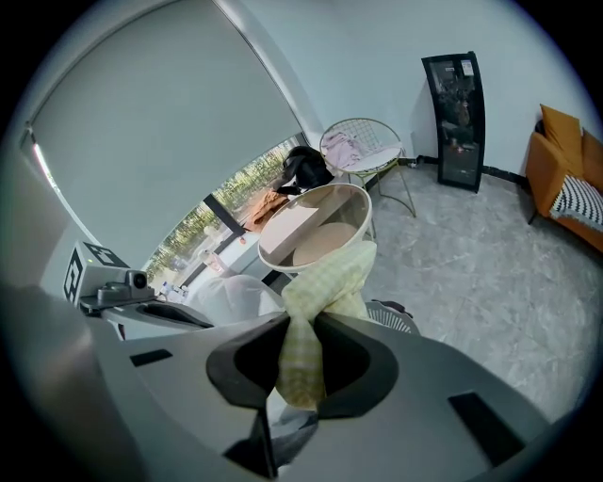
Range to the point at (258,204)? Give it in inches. 40.0 inches
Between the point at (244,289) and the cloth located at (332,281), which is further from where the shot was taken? The point at (244,289)
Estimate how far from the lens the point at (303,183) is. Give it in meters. 1.001 meters
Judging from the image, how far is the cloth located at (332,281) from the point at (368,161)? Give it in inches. 37.7 inches
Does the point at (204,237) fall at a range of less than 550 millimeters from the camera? No
